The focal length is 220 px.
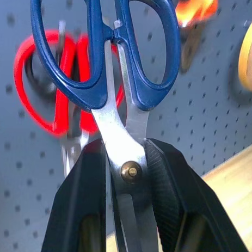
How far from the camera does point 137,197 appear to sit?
88 millimetres

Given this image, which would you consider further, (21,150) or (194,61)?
(194,61)

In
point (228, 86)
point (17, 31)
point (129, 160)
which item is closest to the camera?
point (129, 160)

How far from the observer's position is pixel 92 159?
78 mm

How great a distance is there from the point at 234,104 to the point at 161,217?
0.980 feet

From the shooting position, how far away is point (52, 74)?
0.271ft

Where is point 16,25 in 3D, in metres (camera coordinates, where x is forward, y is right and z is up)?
(0.151, -0.080, 0.074)

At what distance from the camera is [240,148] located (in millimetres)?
391

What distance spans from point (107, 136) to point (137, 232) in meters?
0.040

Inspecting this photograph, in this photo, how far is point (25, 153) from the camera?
0.638ft

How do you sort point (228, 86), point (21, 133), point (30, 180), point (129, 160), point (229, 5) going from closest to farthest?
point (129, 160) → point (21, 133) → point (30, 180) → point (229, 5) → point (228, 86)

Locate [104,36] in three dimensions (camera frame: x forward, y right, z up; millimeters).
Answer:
(99, -10, 42)

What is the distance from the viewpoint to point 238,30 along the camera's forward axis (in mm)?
267

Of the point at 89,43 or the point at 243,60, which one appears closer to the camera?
the point at 89,43

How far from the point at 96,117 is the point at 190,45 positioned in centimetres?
18.8

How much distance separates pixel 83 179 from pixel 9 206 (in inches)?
7.47

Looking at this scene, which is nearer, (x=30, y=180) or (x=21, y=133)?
(x=21, y=133)

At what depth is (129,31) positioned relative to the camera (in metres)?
0.101

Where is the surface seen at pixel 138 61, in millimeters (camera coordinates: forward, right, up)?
(101, 6, 30)

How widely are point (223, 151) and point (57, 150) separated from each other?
0.278m

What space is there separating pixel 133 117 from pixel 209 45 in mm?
199

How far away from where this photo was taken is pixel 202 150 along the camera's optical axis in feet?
1.100

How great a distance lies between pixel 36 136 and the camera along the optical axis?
0.633 ft
